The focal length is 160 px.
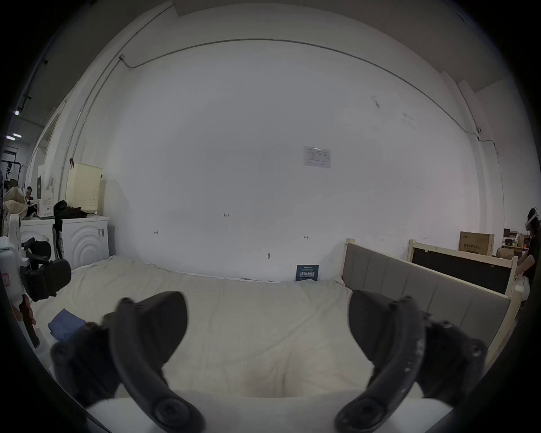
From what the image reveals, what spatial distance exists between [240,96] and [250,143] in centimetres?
51.2

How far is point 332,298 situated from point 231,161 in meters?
1.19

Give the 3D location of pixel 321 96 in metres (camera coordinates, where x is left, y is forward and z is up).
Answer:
(-0.484, 1.187, 1.136)

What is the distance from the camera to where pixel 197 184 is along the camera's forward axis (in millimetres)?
1165

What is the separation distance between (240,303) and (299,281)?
0.53 metres

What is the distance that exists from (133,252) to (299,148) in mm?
1794

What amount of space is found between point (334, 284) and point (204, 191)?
1.20 meters

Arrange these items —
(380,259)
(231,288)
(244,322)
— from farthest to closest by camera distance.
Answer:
(231,288), (380,259), (244,322)

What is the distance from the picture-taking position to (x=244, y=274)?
117.7 cm

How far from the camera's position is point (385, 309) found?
0.06m

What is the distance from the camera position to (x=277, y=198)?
3.901 feet

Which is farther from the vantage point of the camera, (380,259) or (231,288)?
(231,288)

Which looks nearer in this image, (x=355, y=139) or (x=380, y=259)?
(x=380, y=259)

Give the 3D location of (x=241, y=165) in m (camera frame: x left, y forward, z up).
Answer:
(0.226, 1.176, 0.396)

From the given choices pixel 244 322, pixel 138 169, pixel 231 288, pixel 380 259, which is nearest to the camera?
pixel 244 322

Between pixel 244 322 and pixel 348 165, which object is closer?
pixel 244 322

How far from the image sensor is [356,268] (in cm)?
91.5

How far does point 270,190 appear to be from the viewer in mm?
1186

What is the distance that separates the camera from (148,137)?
1.14 metres

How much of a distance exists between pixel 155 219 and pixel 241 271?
2.845 feet

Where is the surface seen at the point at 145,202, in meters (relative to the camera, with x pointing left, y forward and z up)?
(1.129, 1.148, 0.129)

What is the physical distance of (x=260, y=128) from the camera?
1.18m

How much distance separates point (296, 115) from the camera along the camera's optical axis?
1.18 meters
